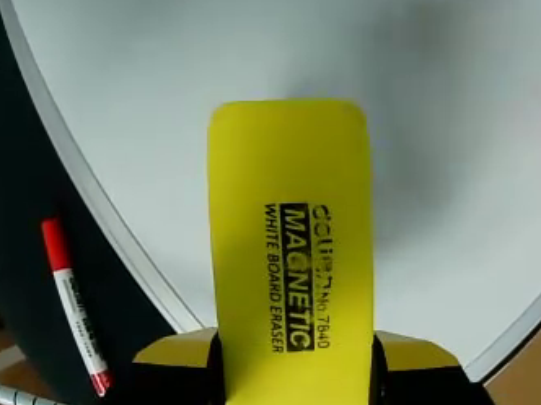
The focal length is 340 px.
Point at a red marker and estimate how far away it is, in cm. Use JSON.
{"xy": [54, 239], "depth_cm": 19.9}
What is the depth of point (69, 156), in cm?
20.5
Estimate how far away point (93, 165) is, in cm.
20.3
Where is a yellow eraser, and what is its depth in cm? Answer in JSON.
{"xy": [290, 161], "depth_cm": 9.4}
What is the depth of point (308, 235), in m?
0.09
